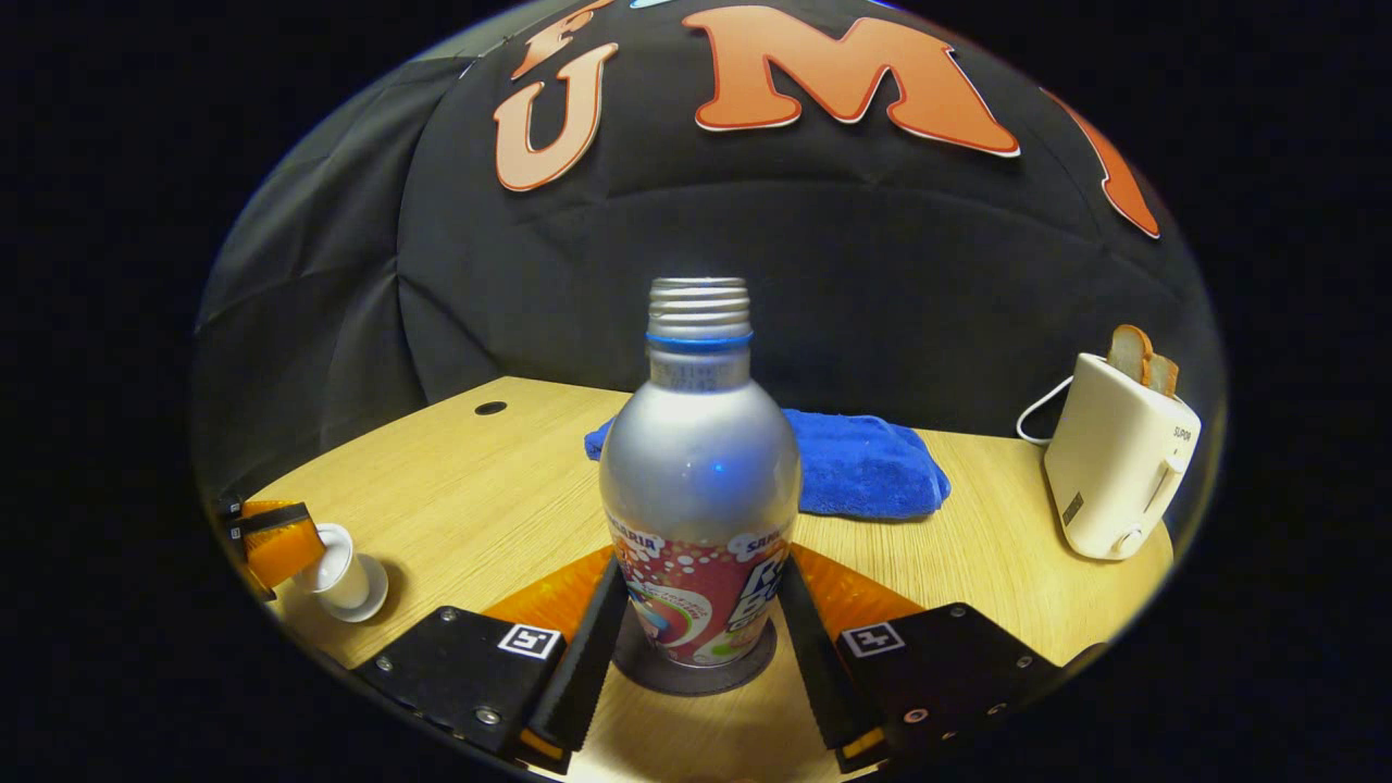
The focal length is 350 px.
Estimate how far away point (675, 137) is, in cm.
29.1
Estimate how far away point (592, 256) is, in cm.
42.4
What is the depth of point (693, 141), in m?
0.288
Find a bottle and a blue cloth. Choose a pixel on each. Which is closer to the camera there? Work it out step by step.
Bottle: at (698, 458), depth ≈ 8.1 cm
Blue cloth: at (872, 474), depth ≈ 25.2 cm
Compare the depths: 8.1 < 25.2
Answer: bottle
